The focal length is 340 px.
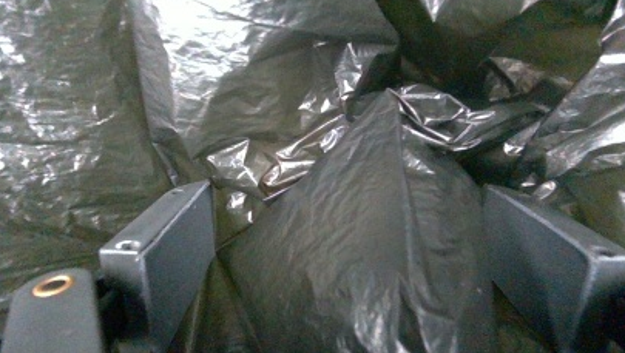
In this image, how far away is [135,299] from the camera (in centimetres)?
6.5

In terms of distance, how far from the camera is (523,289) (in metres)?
0.08

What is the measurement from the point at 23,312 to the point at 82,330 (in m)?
0.01

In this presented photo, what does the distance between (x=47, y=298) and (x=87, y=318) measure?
0.01 metres

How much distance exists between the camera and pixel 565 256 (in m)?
0.07

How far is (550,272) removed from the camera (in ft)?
0.24

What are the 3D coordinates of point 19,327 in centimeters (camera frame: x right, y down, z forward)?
(-4.3, 2.2, 5.0)

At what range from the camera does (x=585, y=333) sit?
0.217 feet

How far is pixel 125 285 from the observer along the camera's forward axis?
64 mm

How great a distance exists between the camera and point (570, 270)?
0.07 meters

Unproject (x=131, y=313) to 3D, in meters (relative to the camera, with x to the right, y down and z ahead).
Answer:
(-0.036, 0.027, 0.066)

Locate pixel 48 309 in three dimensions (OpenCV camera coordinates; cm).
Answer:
(-4.2, 2.1, 5.3)

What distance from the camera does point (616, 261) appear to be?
61 mm

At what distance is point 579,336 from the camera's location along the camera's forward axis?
0.218 ft
